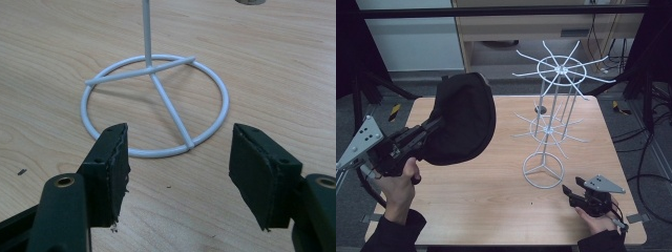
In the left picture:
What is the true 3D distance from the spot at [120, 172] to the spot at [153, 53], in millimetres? 213 mm
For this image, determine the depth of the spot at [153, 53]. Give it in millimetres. 269 mm
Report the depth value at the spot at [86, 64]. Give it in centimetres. 25.4 cm
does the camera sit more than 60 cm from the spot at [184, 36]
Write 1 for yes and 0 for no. 0
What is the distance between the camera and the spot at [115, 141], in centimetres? 8.6 cm
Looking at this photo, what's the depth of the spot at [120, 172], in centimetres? 8.3 cm
